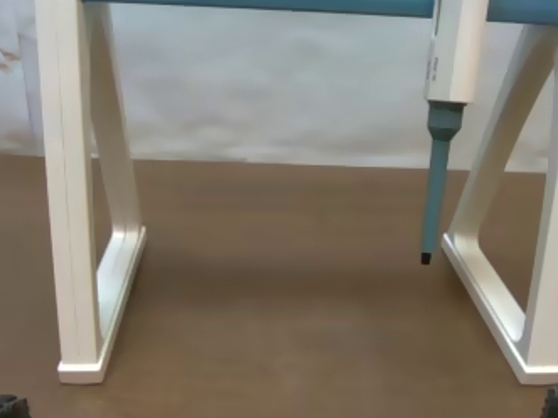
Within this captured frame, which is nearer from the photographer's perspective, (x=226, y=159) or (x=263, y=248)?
(x=263, y=248)

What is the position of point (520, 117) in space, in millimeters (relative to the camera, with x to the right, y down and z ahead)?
(163, -62, 374)

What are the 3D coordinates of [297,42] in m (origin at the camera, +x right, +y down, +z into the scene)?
(0.020, -0.176, 0.595)

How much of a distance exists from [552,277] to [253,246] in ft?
0.798

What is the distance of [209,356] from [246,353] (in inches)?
0.96

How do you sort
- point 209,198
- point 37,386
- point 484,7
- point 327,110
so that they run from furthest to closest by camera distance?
1. point 327,110
2. point 209,198
3. point 37,386
4. point 484,7

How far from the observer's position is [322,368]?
35.5cm

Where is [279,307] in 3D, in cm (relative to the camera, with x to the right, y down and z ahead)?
(0.0, 7.3, 40.8)

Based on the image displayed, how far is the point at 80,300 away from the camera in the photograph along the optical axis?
12.48 inches

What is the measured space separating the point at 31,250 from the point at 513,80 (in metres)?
0.388

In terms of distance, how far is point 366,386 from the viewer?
343 millimetres

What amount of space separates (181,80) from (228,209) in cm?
16.4

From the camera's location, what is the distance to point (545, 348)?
0.342 m

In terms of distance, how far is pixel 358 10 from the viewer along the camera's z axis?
0.964 ft

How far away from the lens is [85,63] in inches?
11.60

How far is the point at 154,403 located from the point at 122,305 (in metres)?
0.088

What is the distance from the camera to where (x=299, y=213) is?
0.542m

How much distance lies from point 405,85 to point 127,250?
360mm

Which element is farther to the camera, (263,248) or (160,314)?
(263,248)

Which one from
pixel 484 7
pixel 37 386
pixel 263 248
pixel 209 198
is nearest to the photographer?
pixel 484 7

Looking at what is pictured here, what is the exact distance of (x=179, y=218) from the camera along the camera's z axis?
51.9 cm

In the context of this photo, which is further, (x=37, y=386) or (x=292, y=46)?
(x=292, y=46)

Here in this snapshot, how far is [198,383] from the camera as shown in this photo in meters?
0.337
